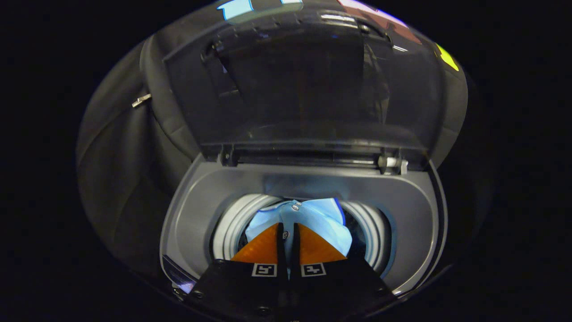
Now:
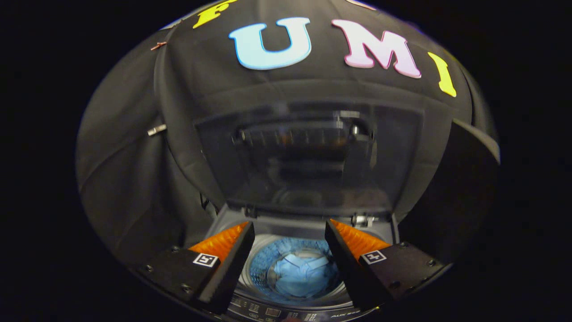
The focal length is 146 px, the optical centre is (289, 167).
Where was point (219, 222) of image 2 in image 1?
[189, 178]
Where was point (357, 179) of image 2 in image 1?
[383, 91]
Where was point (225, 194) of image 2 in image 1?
[198, 138]
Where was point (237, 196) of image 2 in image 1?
[213, 138]
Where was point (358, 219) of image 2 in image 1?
[388, 162]
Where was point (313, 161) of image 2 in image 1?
[312, 59]
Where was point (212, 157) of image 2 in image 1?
[179, 89]
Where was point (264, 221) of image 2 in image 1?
[248, 170]
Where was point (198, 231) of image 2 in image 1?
hidden
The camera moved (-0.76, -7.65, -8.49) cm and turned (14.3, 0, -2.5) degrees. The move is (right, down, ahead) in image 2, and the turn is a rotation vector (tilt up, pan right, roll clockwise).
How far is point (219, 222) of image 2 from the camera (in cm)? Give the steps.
In image 1: (189, 178)
Lens distortion: too large to triangulate
Estimated depth ≈ 27.7 cm
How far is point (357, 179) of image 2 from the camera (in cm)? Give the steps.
In image 1: (383, 91)
Lens distortion: too large to triangulate
Estimated depth ≈ 20.9 cm
